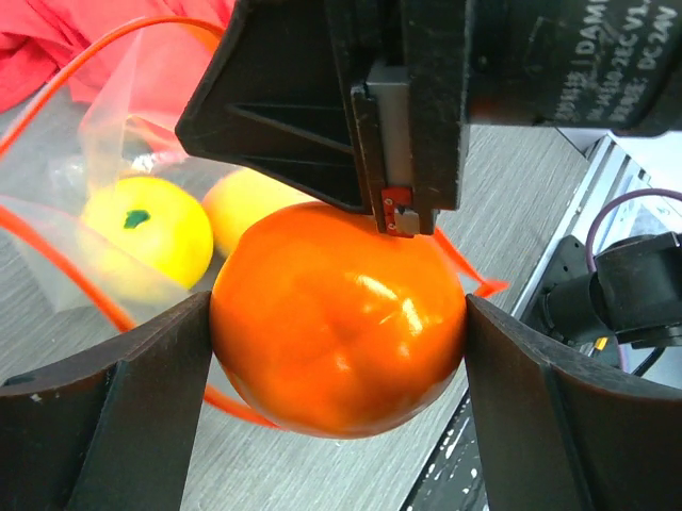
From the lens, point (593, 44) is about 0.070 m away.
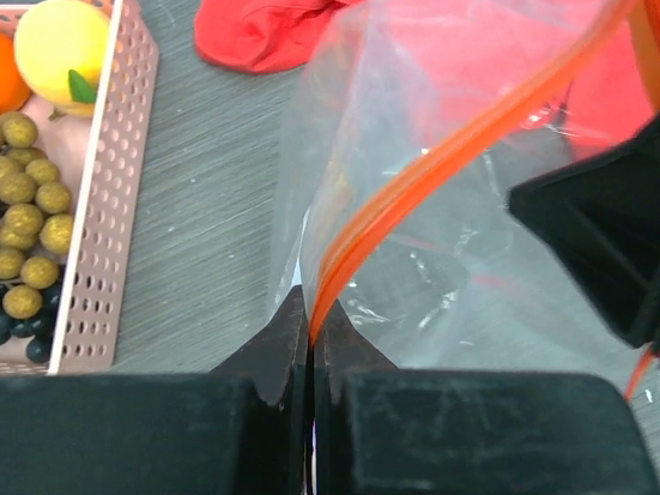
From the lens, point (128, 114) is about 0.339 m away.
